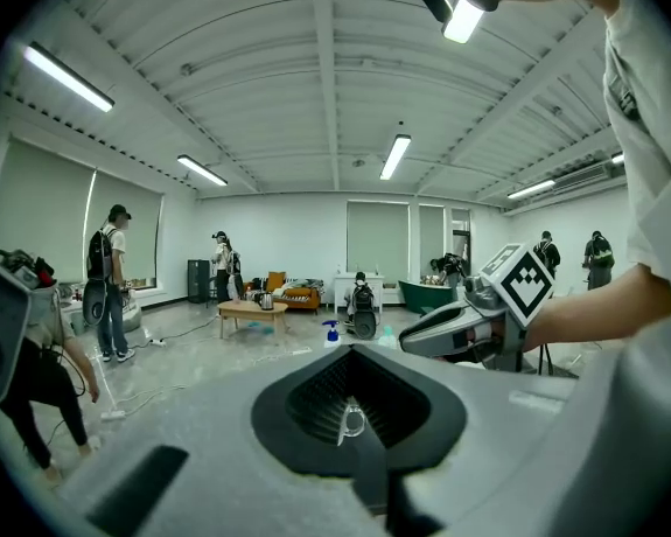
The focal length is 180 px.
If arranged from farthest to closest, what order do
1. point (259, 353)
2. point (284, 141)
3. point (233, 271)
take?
point (233, 271)
point (284, 141)
point (259, 353)

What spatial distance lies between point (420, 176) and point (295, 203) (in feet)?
9.629

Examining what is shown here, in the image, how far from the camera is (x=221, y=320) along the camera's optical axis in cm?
220.0

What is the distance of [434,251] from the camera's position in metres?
4.111

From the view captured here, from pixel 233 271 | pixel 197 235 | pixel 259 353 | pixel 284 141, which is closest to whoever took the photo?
pixel 259 353

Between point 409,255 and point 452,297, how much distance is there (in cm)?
142.3

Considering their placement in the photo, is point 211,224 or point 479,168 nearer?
point 479,168

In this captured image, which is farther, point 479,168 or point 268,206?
point 268,206

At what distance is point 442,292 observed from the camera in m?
3.383

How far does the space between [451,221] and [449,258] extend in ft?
3.599

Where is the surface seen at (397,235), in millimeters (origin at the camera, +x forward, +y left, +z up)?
(4121, -1514, 813)

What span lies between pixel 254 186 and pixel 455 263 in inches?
194.73

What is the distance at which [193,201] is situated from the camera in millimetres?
3795

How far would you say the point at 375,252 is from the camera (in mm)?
4144

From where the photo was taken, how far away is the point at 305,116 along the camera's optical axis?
70.43 inches

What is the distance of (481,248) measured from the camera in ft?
12.491

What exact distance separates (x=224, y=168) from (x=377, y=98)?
9.150 feet

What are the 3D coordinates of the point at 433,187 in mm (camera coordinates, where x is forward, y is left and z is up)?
(3686, -2379, 1968)

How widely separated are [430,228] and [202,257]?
5964mm

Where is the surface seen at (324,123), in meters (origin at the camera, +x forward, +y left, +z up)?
(1.919, 0.159, 1.922)

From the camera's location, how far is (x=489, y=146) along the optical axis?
180.5cm

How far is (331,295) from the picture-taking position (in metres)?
4.134
